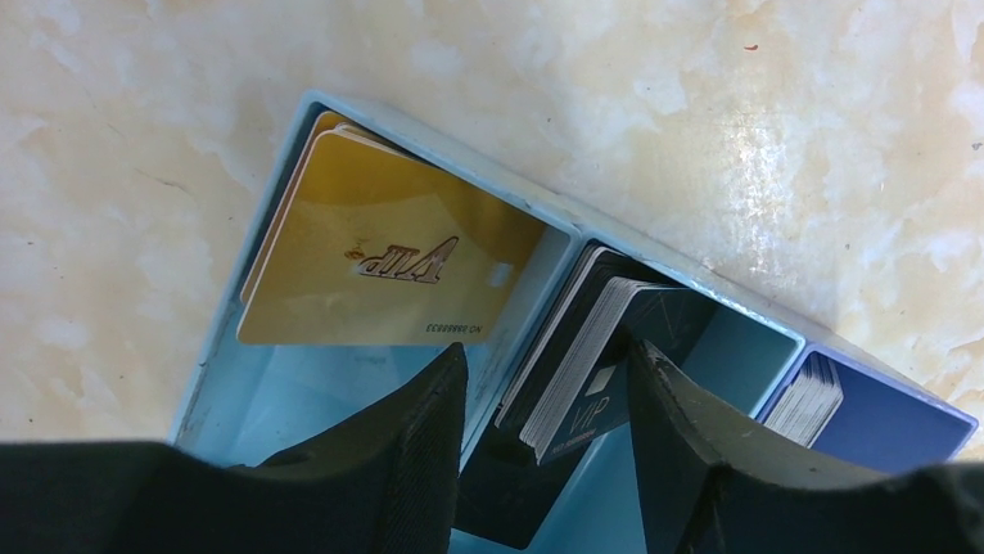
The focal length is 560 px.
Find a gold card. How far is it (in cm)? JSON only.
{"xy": [402, 248], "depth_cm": 14.5}
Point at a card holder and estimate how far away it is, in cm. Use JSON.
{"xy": [270, 393], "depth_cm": 22.0}
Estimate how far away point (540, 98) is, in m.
0.201
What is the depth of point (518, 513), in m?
0.251
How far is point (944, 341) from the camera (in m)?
0.254
